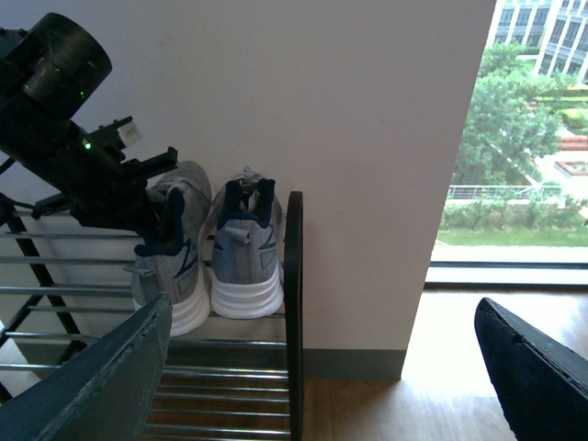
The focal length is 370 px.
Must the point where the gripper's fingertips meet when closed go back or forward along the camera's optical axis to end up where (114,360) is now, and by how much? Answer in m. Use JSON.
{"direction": "back", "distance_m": 0.028}

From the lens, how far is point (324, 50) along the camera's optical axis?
483 mm

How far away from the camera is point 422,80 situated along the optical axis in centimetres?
50.4

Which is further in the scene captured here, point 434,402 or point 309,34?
point 434,402

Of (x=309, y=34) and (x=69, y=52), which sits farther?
(x=309, y=34)

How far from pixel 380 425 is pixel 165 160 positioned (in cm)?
76.6

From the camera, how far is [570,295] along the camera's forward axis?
119.6 cm

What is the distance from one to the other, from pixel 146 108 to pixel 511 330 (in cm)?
54.8

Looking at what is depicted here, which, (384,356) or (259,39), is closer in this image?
(259,39)

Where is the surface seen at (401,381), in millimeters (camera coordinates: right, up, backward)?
(269, -396, -917)

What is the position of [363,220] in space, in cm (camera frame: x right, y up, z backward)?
(11.9, 0.8, -63.2)

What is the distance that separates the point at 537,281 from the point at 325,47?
1145mm

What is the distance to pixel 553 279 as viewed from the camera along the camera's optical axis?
1222 mm

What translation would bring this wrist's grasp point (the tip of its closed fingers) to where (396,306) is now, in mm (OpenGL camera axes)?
(204, -147, -658)

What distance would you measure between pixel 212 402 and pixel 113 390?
2.883 ft

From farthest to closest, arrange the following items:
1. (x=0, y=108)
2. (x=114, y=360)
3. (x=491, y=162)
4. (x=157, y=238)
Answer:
1. (x=491, y=162)
2. (x=157, y=238)
3. (x=0, y=108)
4. (x=114, y=360)

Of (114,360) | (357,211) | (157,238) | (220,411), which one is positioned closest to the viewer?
(114,360)

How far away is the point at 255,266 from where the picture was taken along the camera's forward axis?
37.4 centimetres

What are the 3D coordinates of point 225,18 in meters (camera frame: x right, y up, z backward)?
(-0.087, 0.262, -0.463)

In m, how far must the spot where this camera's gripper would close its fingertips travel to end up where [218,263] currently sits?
0.283

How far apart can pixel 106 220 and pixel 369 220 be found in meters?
0.415

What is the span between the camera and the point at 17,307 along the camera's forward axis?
0.784 meters

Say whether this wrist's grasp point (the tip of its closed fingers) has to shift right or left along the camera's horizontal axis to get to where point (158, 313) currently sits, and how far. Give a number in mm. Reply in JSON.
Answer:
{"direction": "left", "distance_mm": 41}

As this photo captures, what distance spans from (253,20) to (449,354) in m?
0.939

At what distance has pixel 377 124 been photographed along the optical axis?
0.540 meters

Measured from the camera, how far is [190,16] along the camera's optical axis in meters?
0.461

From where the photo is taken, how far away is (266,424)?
2.657 ft
